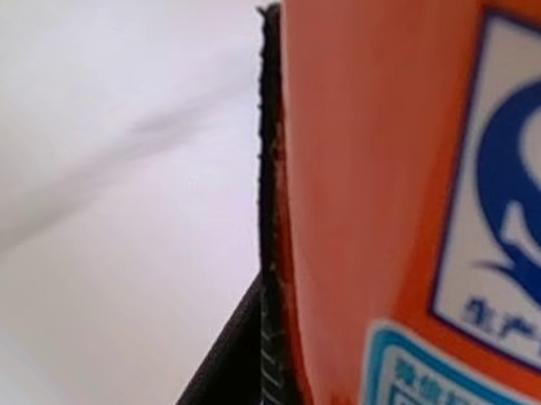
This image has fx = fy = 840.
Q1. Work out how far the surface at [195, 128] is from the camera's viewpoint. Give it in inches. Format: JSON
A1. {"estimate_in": 18}

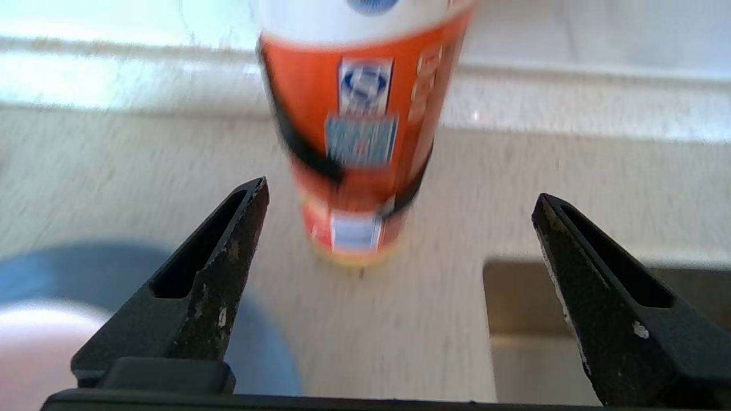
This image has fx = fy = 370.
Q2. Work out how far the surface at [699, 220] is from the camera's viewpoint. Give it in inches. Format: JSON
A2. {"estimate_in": 10}

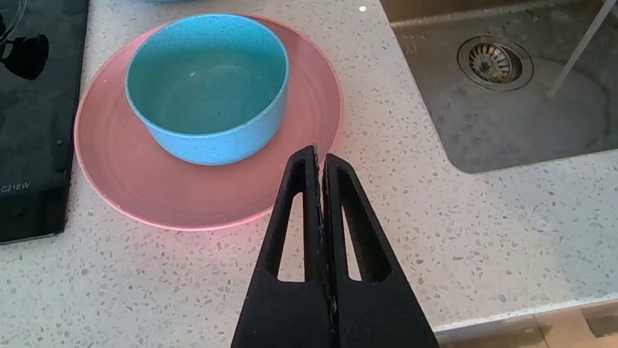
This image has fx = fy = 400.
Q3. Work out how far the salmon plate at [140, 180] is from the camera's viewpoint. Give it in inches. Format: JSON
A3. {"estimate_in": 12}

